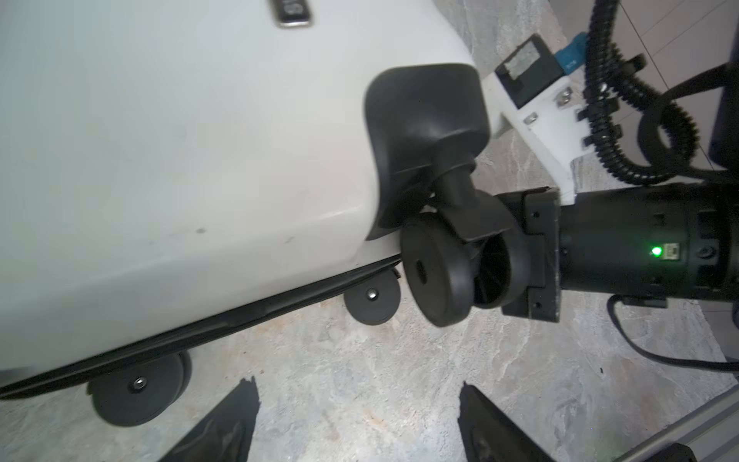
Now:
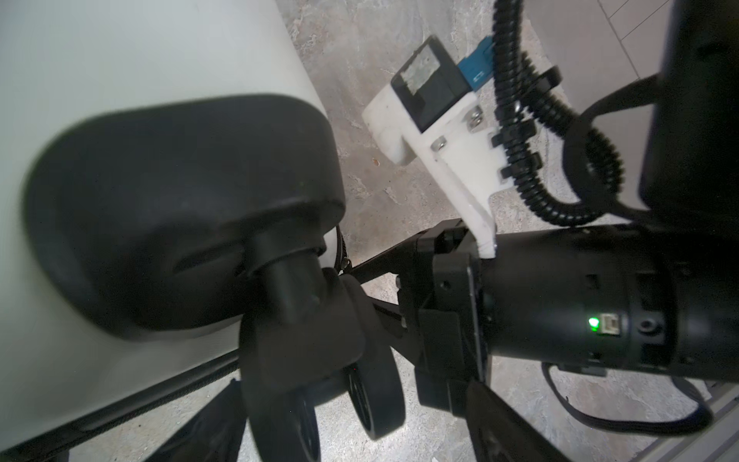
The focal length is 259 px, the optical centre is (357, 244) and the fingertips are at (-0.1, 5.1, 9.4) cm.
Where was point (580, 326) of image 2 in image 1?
[644, 255]
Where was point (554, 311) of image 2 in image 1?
[622, 244]
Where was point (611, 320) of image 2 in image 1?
[673, 248]
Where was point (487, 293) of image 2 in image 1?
[564, 233]
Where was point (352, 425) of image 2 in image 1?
[414, 372]
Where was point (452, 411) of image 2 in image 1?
[531, 317]
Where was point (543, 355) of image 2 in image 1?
[610, 285]
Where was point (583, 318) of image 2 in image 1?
[647, 249]
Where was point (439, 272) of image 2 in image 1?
[531, 206]
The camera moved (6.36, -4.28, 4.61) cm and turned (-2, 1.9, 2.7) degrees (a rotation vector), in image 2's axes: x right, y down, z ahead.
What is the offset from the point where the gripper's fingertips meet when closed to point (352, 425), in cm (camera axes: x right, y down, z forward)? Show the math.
Match in image 1: (414, 372)
Lens distortion: small
Corrected for the turn = (414, 372) rotated by (2, -1.9, -2.7) degrees = (410, 358)
Shift in y = 358 - 425 = -67 px
Pixels from centre = 358 - 244 = 114 px
Depth = (focal length · move down - pixels from centre · move ahead) / shift = (259 · (-4.28) - 114 · 4.61) / (-67) = (-1108.52 - 525.54) / (-67) = -1634.06 / (-67) = 24.4 cm
Right of the camera ≈ -0.4 cm
Down from the camera ≈ 15.9 cm
Offset = (right, down, depth) - fingertips = (-0.4, 15.9, 24.4) - (-0.1, 5.1, 9.4) = (-0.3, 10.8, 15.0) cm
Is that point where the fingertips would close? no
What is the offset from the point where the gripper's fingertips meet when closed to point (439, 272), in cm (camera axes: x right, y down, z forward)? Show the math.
Match in image 1: (531, 206)
Lens distortion: small
Corrected for the turn = (531, 206) rotated by (2, -1.9, -2.7) degrees = (518, 190)
Shift in y = 190 - 272 = -82 px
Pixels from centre = 190 - 244 = -54 px
Depth = (focal length · move down - pixels from centre · move ahead) / shift = (259 · (-4.28) - (-54) · 4.61) / (-82) = (-1108.52 - (-248.94)) / (-82) = -859.58 / (-82) = 10.5 cm
Right of the camera = (x - centre x) · depth / focal length = (439 - 357) · 10.5 / 259 = 3.3 cm
Down from the camera = (y - centre y) · depth / focal length = (272 - 244) · 10.5 / 259 = 1.1 cm
Offset = (right, down, depth) - fingertips = (3.3, 1.1, 10.5) - (-0.1, 5.1, 9.4) = (3.4, -4.0, 1.1) cm
Is that point where the fingertips would close? no
